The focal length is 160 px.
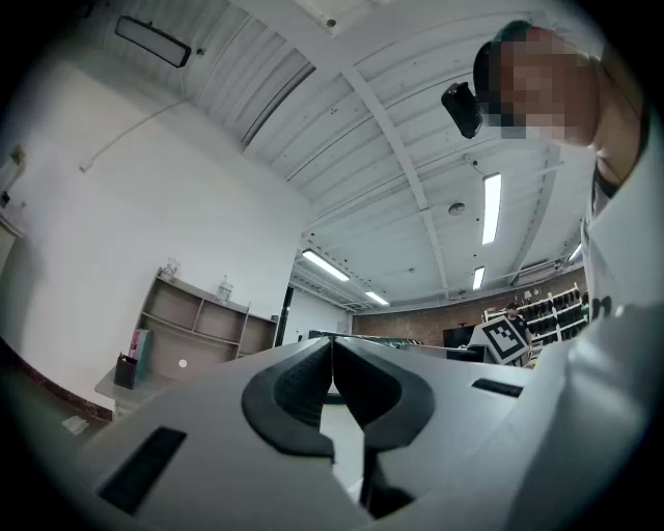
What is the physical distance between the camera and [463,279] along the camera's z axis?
3568mm

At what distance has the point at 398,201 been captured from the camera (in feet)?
6.626

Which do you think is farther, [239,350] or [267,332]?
[267,332]

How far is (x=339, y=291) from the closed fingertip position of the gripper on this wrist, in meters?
4.783

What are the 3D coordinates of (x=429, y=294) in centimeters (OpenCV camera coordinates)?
(319.9, 101.4, 456.4)

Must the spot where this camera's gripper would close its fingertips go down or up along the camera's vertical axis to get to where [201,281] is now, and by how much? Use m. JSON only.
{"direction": "down", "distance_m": 0.076}

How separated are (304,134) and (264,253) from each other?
1329mm

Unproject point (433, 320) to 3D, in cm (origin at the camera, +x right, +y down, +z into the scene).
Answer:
(338.9, 192.5, 447.2)

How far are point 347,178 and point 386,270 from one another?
8.107 feet

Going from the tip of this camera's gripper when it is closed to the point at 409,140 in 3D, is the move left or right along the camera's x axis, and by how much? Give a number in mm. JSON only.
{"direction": "right", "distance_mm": 824}

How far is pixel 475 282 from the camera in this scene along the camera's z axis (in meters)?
2.946

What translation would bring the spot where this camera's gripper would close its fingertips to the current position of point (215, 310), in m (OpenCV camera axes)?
(-0.812, 0.281, 0.817)

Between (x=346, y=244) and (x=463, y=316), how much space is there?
177.70 inches

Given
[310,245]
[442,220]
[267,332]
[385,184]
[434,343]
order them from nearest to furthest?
[267,332] < [385,184] < [442,220] < [310,245] < [434,343]

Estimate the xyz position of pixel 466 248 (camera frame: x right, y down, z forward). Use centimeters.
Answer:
(272.4, -29.2, 256.5)

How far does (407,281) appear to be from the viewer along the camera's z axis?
4.056 m

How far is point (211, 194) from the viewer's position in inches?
41.90

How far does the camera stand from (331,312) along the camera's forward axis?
5.508 metres

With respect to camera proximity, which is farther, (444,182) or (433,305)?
(433,305)

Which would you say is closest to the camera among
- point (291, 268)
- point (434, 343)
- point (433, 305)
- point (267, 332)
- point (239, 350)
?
point (239, 350)

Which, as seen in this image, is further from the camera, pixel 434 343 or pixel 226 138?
pixel 434 343

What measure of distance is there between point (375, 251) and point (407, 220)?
97.6cm

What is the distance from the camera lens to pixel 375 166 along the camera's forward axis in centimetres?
163.7

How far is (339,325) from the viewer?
556.9 cm

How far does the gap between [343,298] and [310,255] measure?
302.3 cm

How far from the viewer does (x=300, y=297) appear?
4.917 meters

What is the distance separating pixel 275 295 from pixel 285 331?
336.4 centimetres
